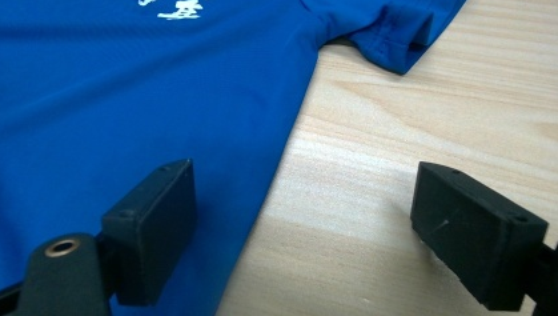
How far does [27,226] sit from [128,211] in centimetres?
5.5

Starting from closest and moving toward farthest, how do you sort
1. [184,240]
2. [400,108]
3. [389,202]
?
1. [184,240]
2. [389,202]
3. [400,108]

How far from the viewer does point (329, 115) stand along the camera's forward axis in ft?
0.428

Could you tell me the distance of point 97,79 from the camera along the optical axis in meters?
0.139

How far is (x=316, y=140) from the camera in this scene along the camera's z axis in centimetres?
12.4

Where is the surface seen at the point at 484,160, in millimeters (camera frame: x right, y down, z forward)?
(85, 1, 119)

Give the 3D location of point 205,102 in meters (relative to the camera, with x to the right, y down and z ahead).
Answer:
(-0.034, -0.026, 0.133)

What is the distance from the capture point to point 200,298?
91mm

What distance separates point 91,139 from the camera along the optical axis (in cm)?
12.2

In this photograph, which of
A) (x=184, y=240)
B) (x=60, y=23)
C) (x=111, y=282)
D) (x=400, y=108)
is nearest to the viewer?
(x=111, y=282)

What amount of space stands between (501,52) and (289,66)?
11.2cm

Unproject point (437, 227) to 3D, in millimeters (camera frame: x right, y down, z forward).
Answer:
(43, 19, 79)

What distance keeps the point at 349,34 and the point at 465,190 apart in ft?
0.355

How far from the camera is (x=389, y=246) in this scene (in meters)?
0.102

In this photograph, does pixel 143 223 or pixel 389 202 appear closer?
pixel 143 223

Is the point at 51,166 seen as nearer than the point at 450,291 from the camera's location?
No

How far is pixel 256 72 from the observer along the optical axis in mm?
141

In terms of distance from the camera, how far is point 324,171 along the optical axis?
117 mm

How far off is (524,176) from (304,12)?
0.129 m

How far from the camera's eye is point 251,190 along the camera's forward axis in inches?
4.39

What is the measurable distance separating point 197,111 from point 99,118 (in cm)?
4.4

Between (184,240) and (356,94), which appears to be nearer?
(184,240)

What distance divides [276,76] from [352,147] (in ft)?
0.166
